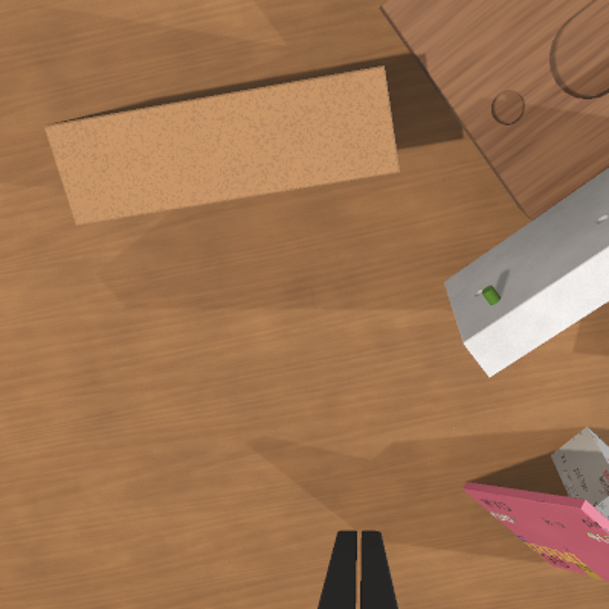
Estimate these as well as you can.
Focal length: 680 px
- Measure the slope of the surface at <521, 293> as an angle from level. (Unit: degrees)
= 89
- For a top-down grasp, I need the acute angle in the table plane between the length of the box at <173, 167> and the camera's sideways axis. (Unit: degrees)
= 11
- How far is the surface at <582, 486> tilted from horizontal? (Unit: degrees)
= 90
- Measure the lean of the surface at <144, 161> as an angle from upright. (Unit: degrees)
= 90
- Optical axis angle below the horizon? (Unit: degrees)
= 69
